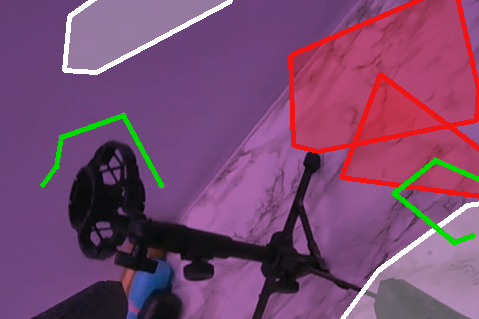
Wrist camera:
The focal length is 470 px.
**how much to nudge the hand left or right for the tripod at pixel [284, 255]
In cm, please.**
right by 2.0 centimeters

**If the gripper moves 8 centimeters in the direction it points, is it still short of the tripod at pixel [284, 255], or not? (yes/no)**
yes

